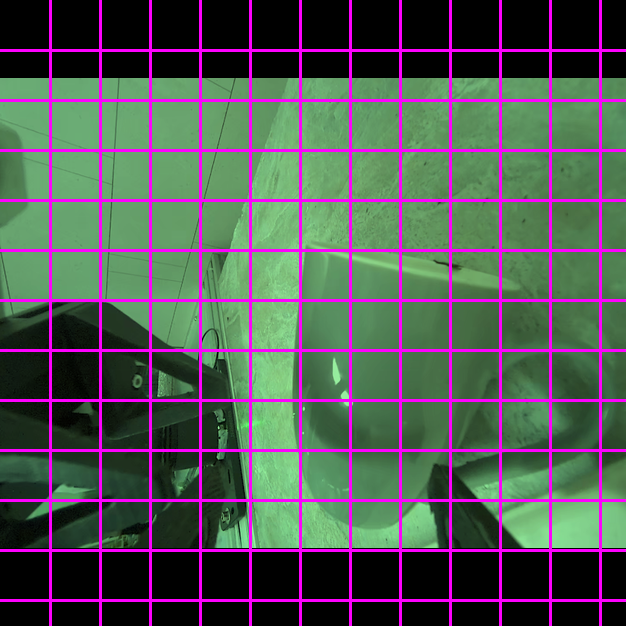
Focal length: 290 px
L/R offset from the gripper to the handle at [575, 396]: 9.2 cm right
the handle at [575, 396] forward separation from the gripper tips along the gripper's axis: 1.9 cm
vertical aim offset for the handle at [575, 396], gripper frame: 1.6 cm up
